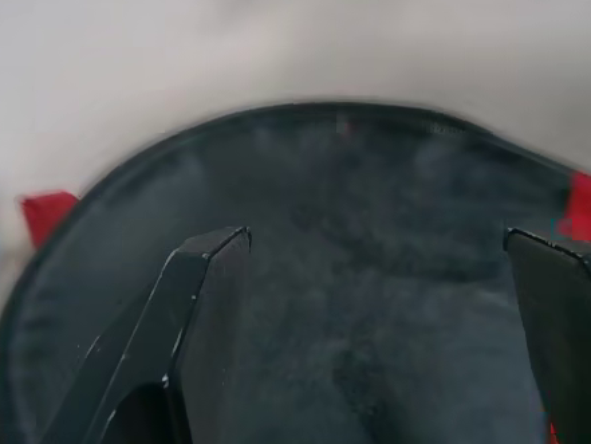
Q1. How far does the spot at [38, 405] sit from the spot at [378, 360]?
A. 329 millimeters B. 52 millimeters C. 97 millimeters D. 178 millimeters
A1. C

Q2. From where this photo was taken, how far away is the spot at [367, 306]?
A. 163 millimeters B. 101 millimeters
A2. A

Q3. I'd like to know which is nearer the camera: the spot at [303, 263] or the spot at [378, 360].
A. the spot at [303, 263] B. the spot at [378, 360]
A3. B

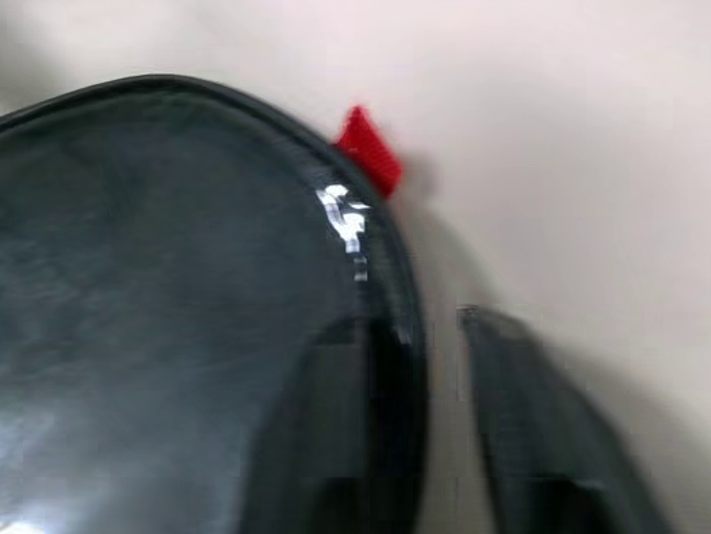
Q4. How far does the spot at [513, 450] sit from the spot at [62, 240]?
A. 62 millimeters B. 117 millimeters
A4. B

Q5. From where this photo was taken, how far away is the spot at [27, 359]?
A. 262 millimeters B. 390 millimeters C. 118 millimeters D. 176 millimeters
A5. C

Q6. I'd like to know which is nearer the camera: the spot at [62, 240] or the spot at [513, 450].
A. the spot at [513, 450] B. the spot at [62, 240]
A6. A

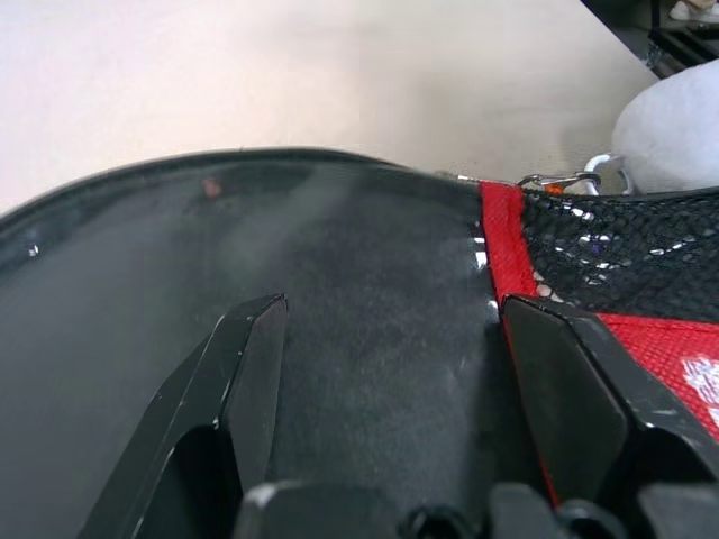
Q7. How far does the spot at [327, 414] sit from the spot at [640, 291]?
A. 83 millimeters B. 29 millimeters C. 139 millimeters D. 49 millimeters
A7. A

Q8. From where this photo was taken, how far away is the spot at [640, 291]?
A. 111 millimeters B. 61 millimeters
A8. A

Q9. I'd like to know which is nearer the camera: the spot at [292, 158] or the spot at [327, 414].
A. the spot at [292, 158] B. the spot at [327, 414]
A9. B

